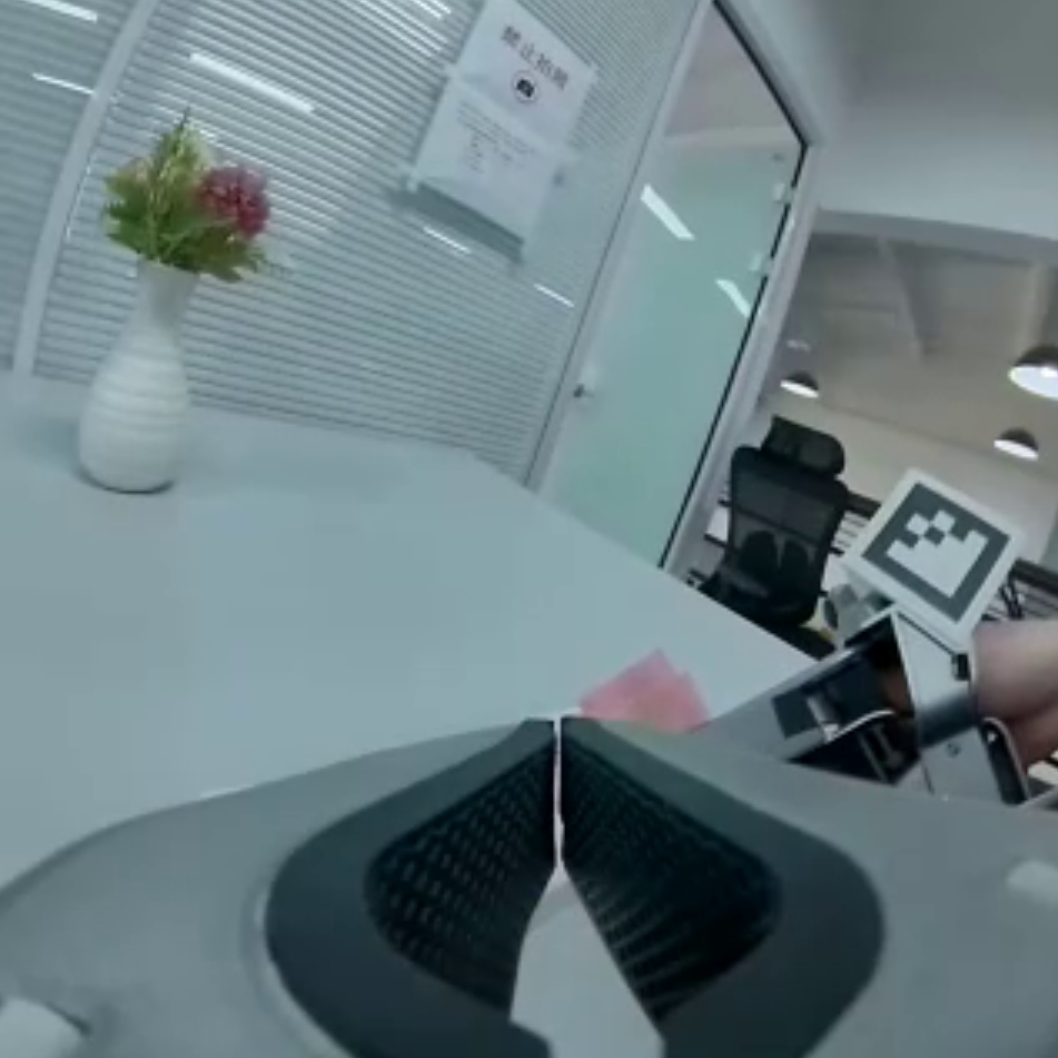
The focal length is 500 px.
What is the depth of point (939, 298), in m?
3.56
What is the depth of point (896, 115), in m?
1.92
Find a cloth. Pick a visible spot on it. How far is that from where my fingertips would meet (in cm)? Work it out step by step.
Where the fingertips would meet: pixel (606, 705), depth ≈ 11.0 cm
Cloth: pixel (645, 695), depth ≈ 24.8 cm
Forward = object depth - fingertip depth = 24.8 - 11.0 = 13.8 cm
Right of the fingertips ≈ 3.0 cm
Down from the fingertips ≈ 6.2 cm
Total distance = sqrt(forward^2 + right^2 + down^2) = sqrt(13.8^2 + 3.0^2 + 6.2^2) = 15.4 cm
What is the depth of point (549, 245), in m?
1.20
